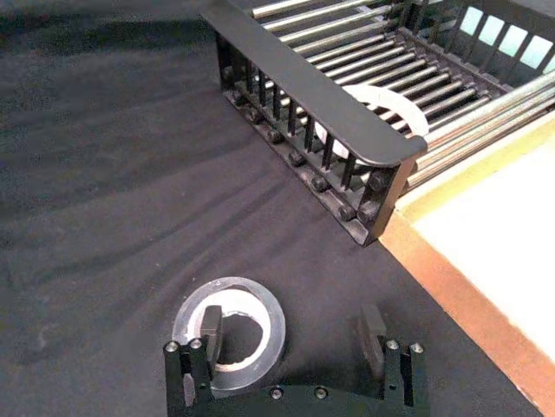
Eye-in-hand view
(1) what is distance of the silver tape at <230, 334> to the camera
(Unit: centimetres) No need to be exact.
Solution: 20 centimetres.
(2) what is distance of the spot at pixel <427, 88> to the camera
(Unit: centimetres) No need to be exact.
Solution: 34 centimetres.
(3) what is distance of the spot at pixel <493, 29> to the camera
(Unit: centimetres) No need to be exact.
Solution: 35 centimetres.
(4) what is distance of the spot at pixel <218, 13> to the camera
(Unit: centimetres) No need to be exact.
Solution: 26 centimetres.
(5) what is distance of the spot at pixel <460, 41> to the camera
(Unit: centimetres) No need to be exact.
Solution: 37 centimetres.
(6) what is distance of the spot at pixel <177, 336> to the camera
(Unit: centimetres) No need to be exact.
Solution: 18 centimetres.
